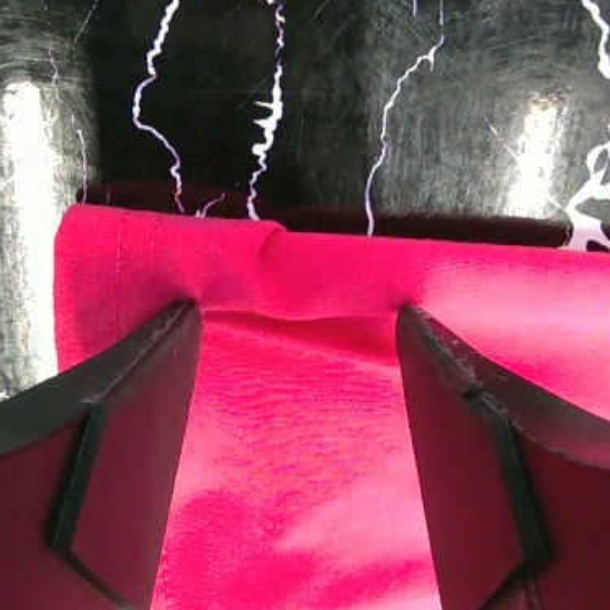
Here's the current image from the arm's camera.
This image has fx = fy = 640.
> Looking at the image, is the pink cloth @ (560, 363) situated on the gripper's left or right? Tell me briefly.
Compared with the jaws, the pink cloth @ (560, 363) is off to the right.
